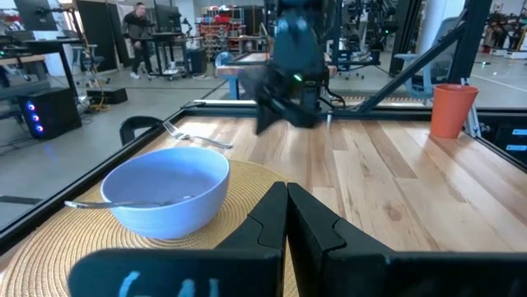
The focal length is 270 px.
Q1. In the real world, how wide is the bowl at <173, 173>?
A) 32 cm
B) 21 cm
C) 10 cm
D) 14 cm
A1. D) 14 cm

Q2. How far is the orange plastic cup at <454, 96> from me, looking through this camera?
A) 459 cm
B) 59 cm
C) 117 cm
D) 232 cm
A2. B) 59 cm

Q3. Using depth, how far is the fork at <176, 133> from the bowl at <173, 173>?
A) 17 cm
B) 9 cm
C) 33 cm
D) 63 cm
A3. C) 33 cm

Q4. Tell me how far into the scene the fork at <176, 133> sits, measured from the camera.
A) 32 cm
B) 71 cm
C) 48 cm
D) 107 cm
A4. B) 71 cm

